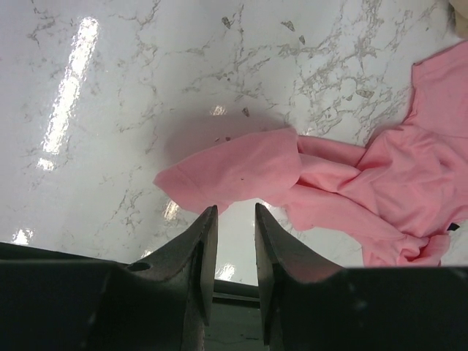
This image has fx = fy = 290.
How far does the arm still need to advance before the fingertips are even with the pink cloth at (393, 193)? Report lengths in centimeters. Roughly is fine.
17 cm ahead.
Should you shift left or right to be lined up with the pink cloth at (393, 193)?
Looks like right.
